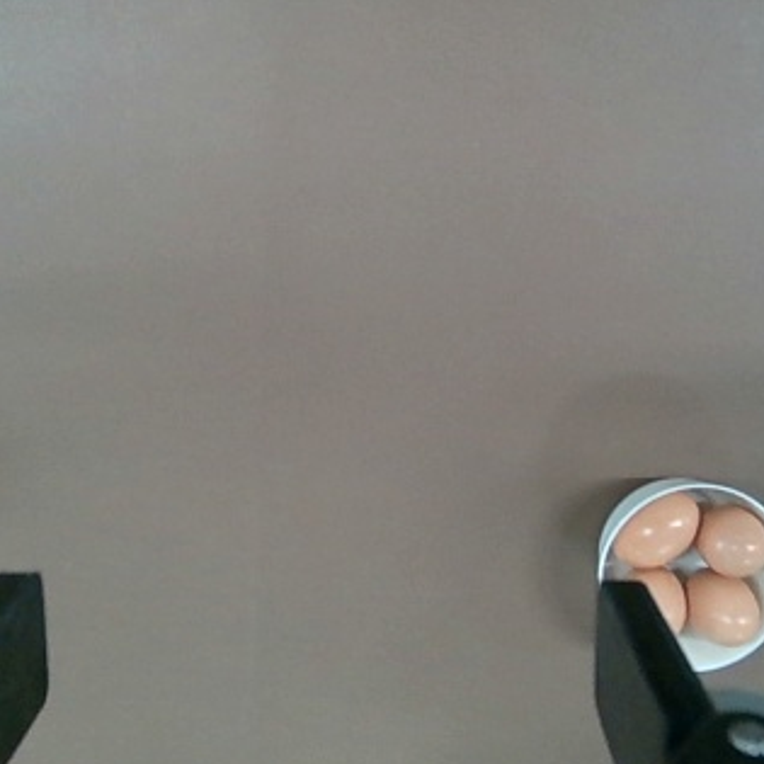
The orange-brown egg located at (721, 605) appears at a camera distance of 563 millimeters.
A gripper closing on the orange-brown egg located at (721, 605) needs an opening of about 42 millimeters.
